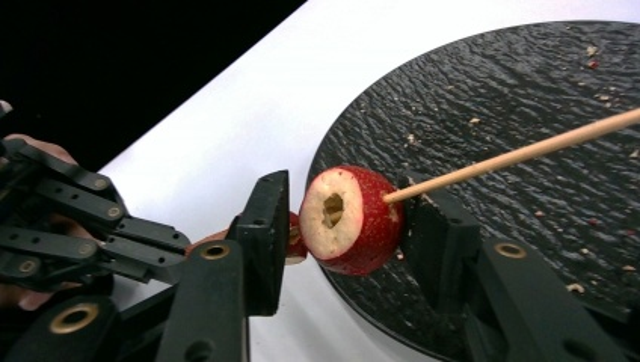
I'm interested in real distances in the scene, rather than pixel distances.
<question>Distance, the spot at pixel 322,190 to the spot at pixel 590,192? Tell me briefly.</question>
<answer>About 13 cm, straight-line.</answer>
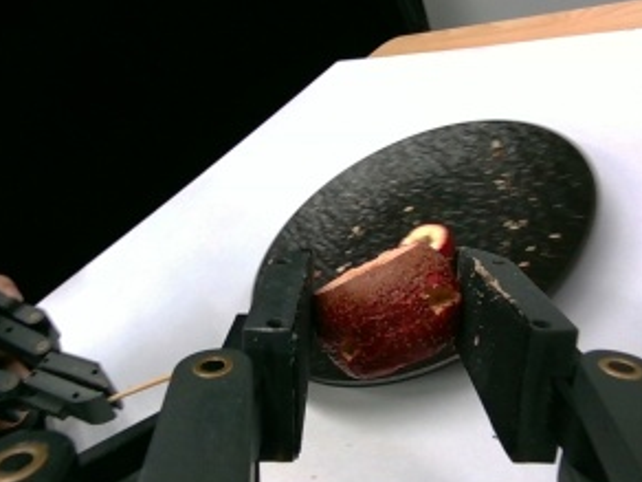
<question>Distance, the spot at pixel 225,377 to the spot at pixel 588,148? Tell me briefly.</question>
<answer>About 29 cm, straight-line.</answer>
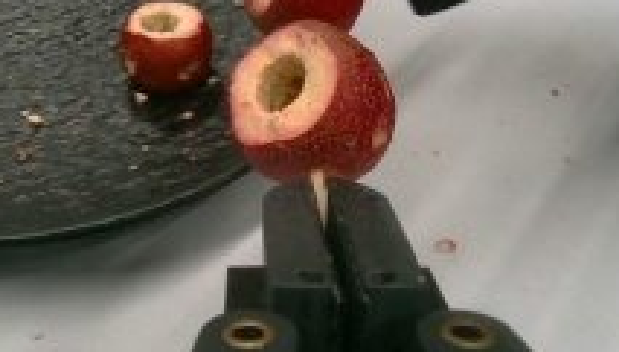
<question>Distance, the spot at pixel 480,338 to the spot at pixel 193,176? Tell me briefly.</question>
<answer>About 11 cm, straight-line.</answer>
